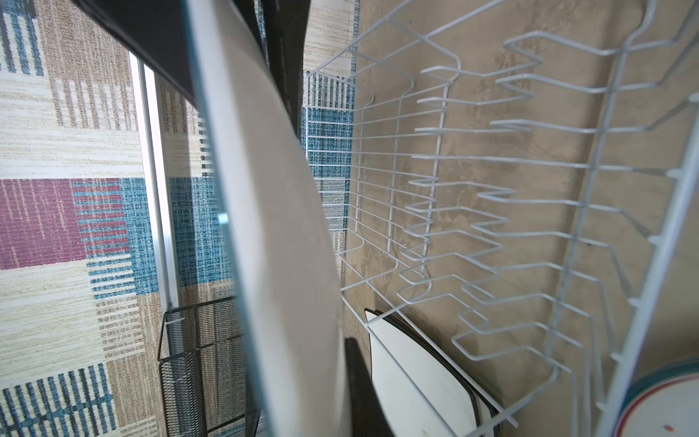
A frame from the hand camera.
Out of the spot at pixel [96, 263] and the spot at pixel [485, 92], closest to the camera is the spot at pixel [485, 92].
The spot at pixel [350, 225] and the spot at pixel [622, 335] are 0.445m apart.
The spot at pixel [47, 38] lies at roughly 0.356m from the camera.
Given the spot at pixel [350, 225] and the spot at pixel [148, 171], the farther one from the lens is the spot at pixel [350, 225].
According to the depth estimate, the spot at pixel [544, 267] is 0.227m from the camera.
